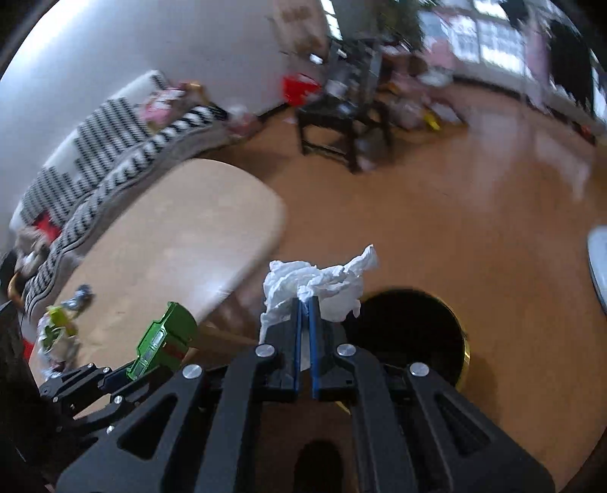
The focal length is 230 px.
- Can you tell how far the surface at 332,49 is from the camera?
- About 99.1cm
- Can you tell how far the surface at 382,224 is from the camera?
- About 82.9cm
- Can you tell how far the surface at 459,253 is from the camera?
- About 66.5cm
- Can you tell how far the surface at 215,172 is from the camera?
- About 46.4cm
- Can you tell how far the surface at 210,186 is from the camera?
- About 42.8cm
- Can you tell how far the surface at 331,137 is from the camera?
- About 135.4cm
